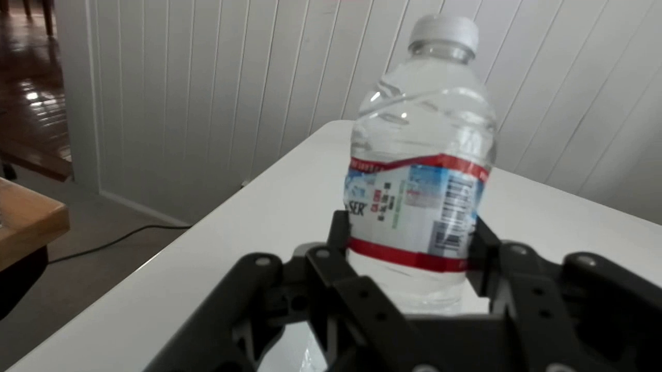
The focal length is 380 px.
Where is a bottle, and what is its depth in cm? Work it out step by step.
Position in the image: (424, 137)
Edges: (351, 145), (487, 178)
Size in the image = sqrt((487 - 351)^2 + (178 - 145)^2) = 140 px
True size: about 5.6 cm
Depth = focal length * true size / size in the image = 380 * 5.6 / 140 = 15.2 cm
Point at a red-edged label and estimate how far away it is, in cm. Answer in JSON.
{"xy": [442, 160], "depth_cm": 13.8}
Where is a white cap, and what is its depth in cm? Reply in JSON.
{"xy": [435, 27], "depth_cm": 15.6}
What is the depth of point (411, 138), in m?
0.14
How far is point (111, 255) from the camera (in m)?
1.25
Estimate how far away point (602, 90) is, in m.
0.91
